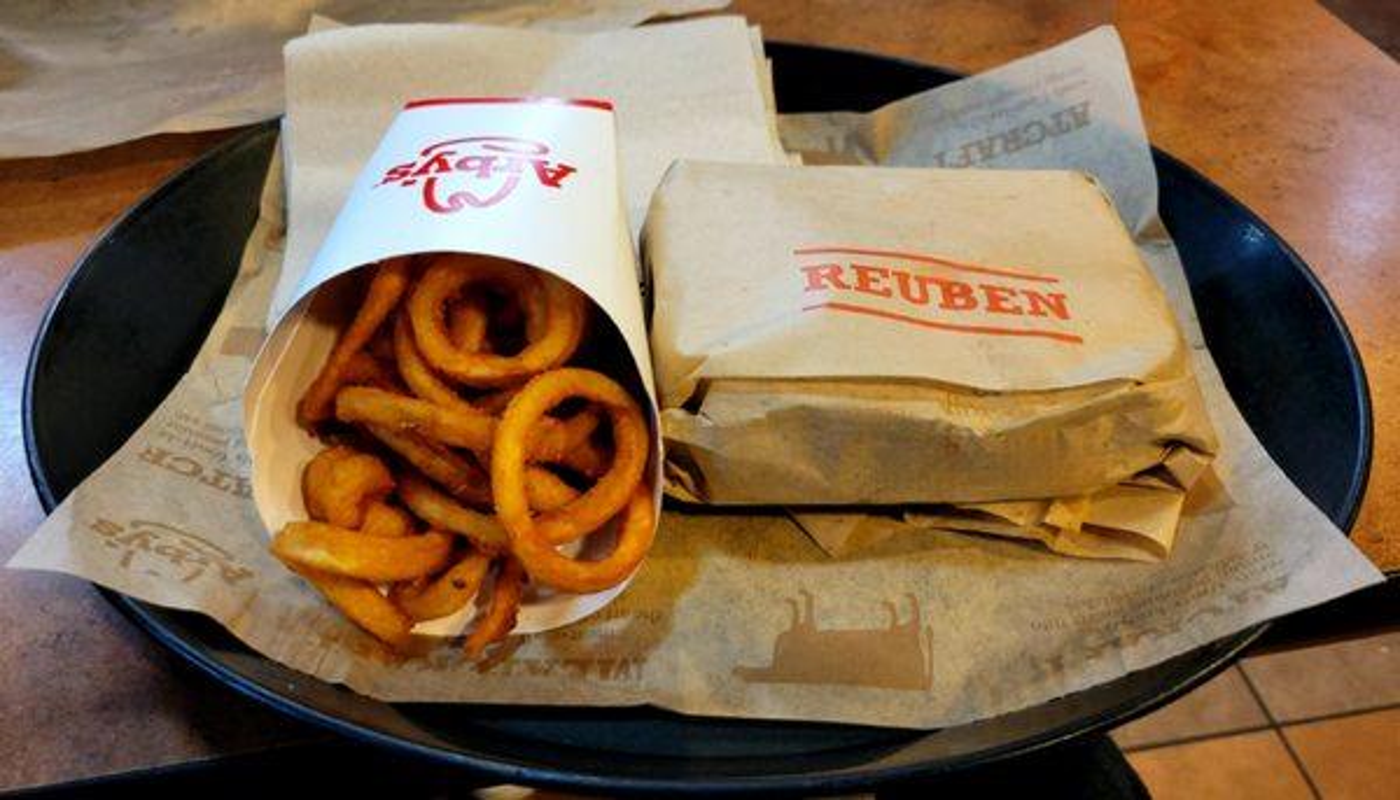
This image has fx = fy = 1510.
Question: How far from the spot at pixel column 857, row 642 is the curly fry near column 533, row 297? Answer in mm. Digits only.
Answer: 116

Question: How far from the spot at pixel column 712, row 427 is the spot at pixel column 498, row 570? Answer in mm. Digits only.
Answer: 62

Question: How far from the spot at pixel column 1326, row 418 is the white paper fry carton near column 463, row 211? Answer in mm. Digits only.
Answer: 227

Question: Depth of the curly fry near column 533, row 297 from the viewer? Answer in mm. Digits only.
Answer: 374

Question: distance from camera to the white paper fry carton? Answer in mm. Digits only.
Answer: 363

Question: Can you tell how far the spot at pixel column 712, row 427 is from the camera? Answer in mm. Digits only.
Answer: 365

Question: What depth does the camera see the spot at pixel column 1326, row 418 at? Answer in mm. Digits only.
Answer: 393

